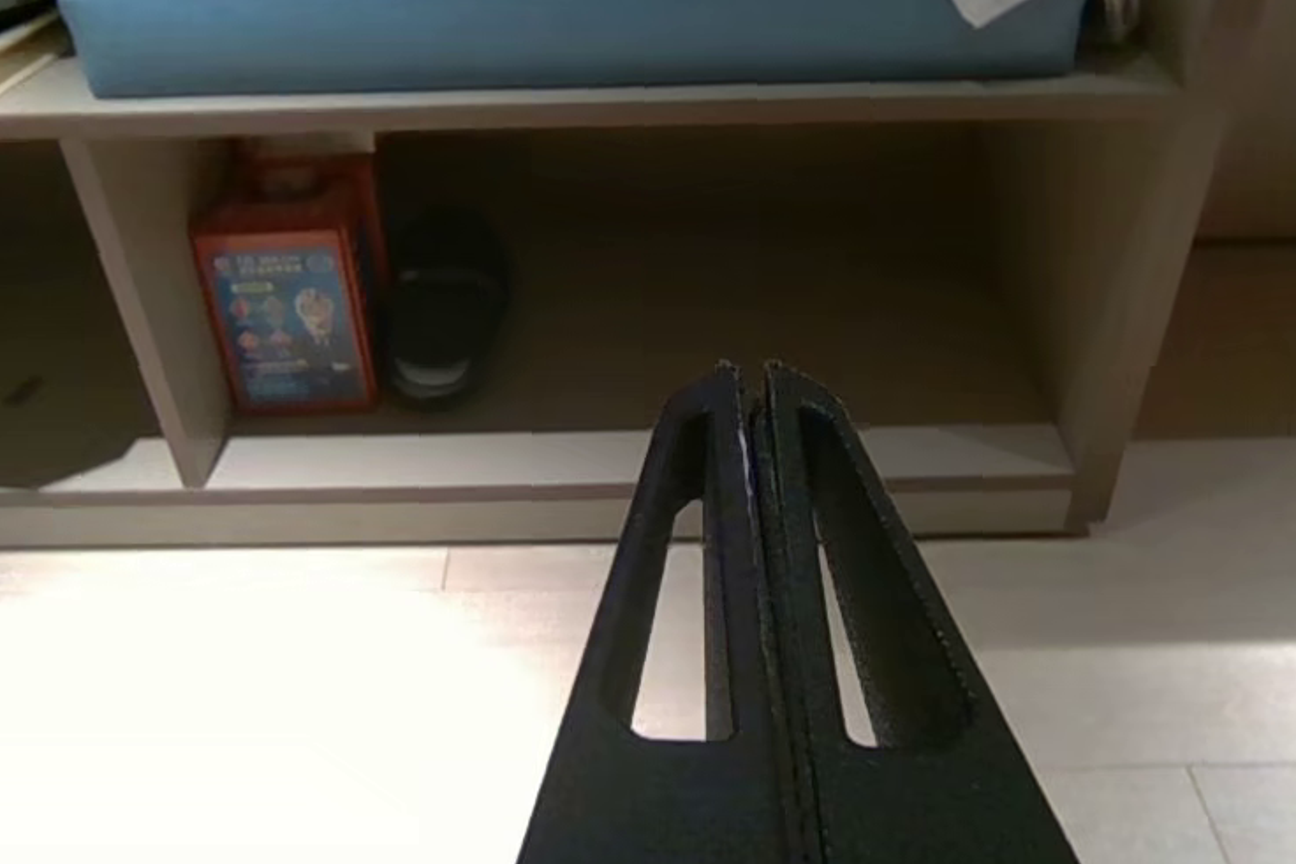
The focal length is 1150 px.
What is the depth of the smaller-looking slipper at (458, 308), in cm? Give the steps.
True span ≈ 11.4 cm
Edge pixels: (387, 304), (503, 312)
Span in the image = √((503 - 387)² + (312 - 304)²) = 116 px
Distance from the camera = focal length · true span / span in the image = 1150 · 11.4 / 116 = 113.0 cm
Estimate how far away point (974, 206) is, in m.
1.343
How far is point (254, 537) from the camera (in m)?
1.062
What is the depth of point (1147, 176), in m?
0.858
